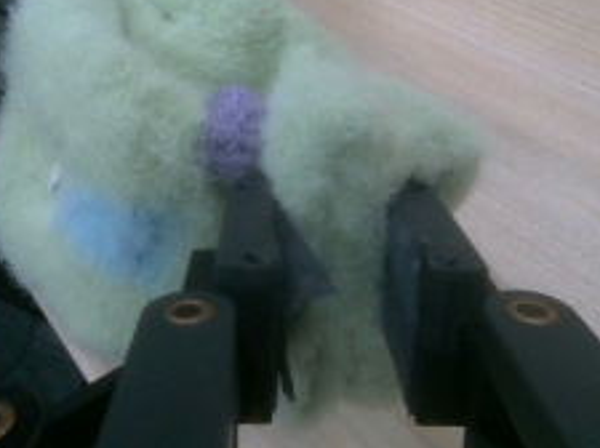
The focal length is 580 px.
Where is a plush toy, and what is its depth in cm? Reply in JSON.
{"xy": [180, 84], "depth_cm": 9.6}
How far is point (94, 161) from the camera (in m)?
0.09
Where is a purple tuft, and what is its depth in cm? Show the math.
Location: (236, 110)
Opposite edges: (225, 180), (239, 85)
Size in pixels = sqrt((239 - 225)**2 + (180 - 85)**2) = 96 px
Physical size ~ 1.6 cm
Depth = focal length * physical size / size in pixels = 580 * 1.6 / 96 = 9.7 cm
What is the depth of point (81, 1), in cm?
10.3
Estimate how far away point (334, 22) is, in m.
0.18
